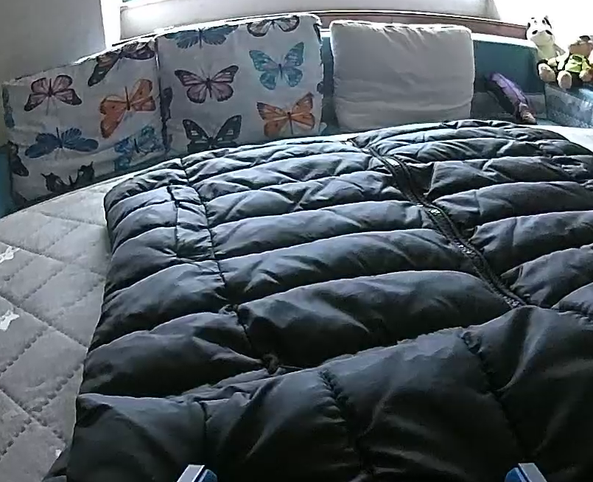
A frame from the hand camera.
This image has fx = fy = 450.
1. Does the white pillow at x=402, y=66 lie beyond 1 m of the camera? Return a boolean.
True
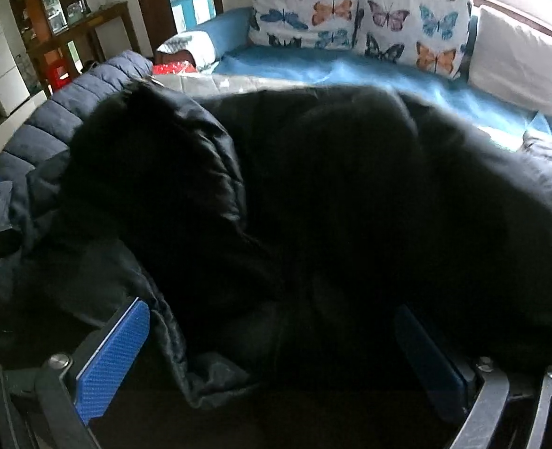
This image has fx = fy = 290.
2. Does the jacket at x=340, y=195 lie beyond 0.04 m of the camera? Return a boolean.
True
